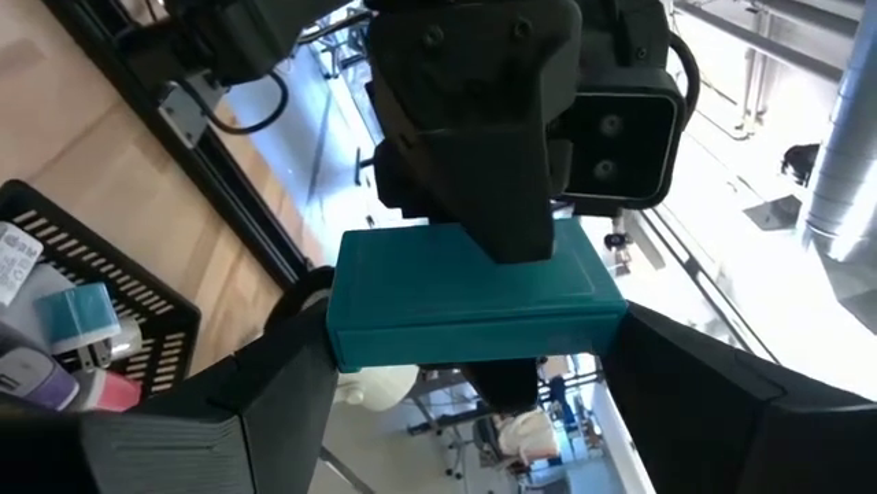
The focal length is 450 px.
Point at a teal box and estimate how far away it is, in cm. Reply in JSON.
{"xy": [430, 306], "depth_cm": 9.4}
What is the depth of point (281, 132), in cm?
278.2
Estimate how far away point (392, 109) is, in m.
0.119
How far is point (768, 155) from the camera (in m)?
2.935
